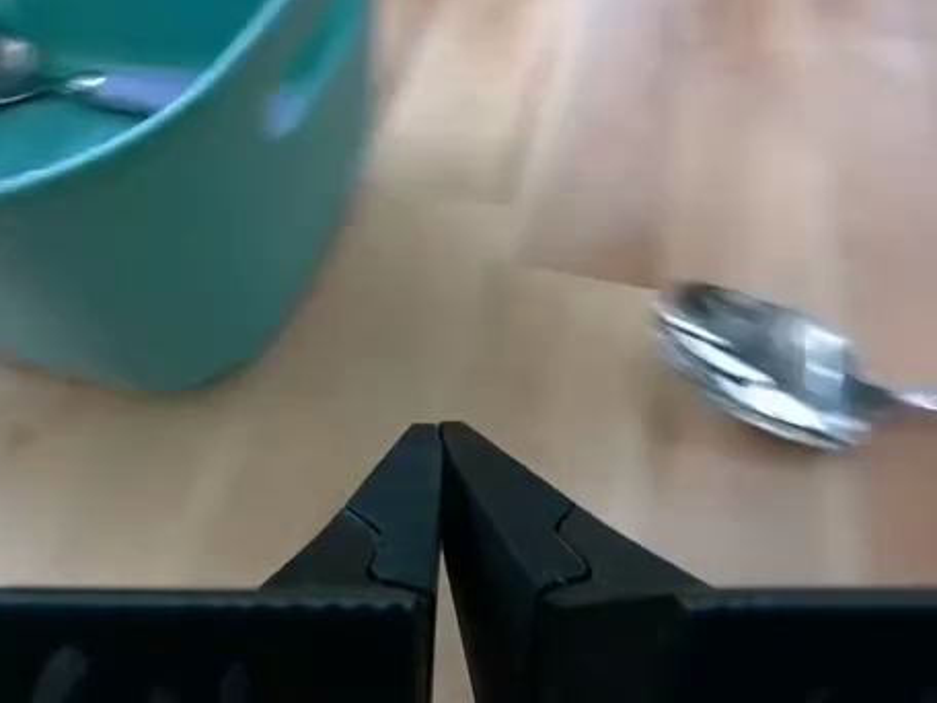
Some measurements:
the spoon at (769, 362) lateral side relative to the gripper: right
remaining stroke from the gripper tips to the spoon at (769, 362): 4.0 centimeters
